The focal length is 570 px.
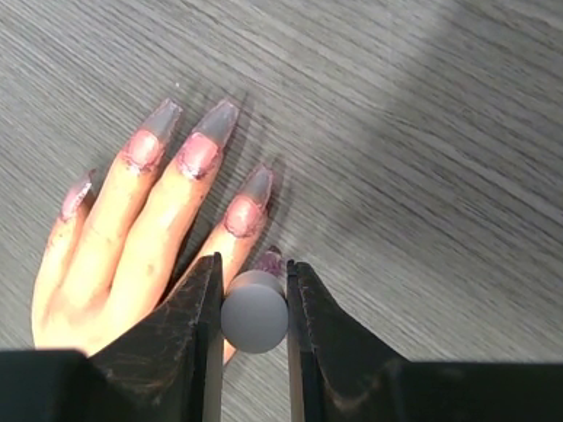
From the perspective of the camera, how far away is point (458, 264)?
14.7cm

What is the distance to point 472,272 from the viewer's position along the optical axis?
146mm

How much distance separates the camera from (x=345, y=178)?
0.509ft

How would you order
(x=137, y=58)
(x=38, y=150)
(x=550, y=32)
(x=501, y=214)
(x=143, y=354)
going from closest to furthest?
(x=143, y=354) < (x=550, y=32) < (x=501, y=214) < (x=137, y=58) < (x=38, y=150)

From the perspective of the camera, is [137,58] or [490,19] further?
[137,58]

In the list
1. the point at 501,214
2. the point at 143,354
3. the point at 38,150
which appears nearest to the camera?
the point at 143,354

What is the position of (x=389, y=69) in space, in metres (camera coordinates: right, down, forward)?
(0.026, -0.034, 0.135)

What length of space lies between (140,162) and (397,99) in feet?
0.253

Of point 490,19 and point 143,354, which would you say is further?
point 490,19

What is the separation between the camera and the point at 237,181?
0.177 meters

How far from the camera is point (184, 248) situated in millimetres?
193

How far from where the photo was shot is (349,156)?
0.497ft

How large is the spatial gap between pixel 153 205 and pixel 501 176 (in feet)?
0.321

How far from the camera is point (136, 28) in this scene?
0.174 metres

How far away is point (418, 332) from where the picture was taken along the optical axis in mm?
164

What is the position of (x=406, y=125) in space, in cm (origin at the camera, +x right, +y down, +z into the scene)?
(3.0, -2.1, 13.9)

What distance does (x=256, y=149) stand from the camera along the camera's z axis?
16.8 centimetres

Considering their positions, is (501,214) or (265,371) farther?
(265,371)

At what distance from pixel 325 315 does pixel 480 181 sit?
0.058m

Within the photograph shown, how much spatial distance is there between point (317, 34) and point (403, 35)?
2.2cm

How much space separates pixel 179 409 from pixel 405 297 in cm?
10.9

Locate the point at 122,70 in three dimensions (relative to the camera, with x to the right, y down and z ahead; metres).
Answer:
(-0.052, -0.046, 0.185)

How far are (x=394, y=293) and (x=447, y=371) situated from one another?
13.0cm
